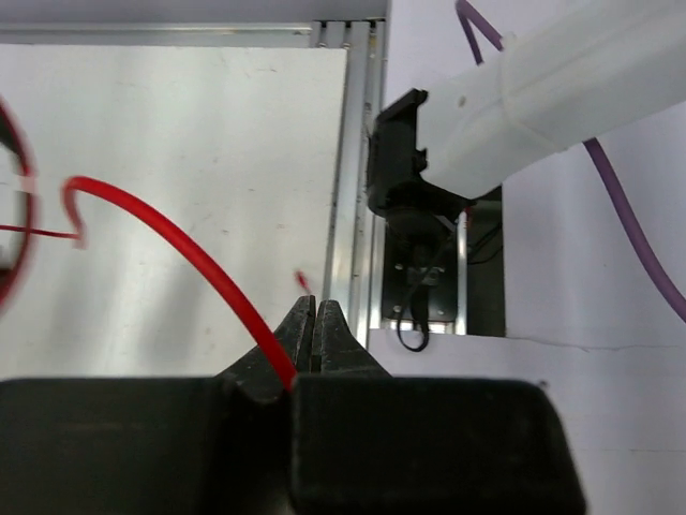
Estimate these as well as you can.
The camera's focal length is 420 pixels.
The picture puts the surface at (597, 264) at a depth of 39.9 centimeters.
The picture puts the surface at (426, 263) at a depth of 39.1 centimeters.
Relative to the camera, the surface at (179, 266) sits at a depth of 42.5 centimeters.
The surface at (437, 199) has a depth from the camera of 28.8 centimeters.
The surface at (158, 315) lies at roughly 41.3 centimeters from the camera.
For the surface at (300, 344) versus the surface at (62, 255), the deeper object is the surface at (62, 255).
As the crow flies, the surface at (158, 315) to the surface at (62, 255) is 12.9 centimeters.
